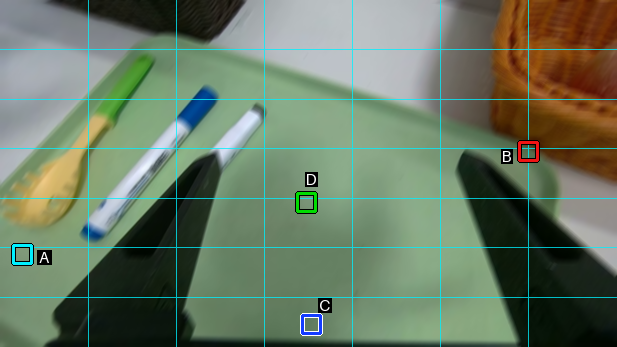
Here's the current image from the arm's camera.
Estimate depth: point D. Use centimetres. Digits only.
23.6
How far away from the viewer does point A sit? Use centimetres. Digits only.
22.1
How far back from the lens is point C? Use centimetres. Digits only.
20.2
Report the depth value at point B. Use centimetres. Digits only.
24.1
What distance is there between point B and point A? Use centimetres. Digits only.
38.1
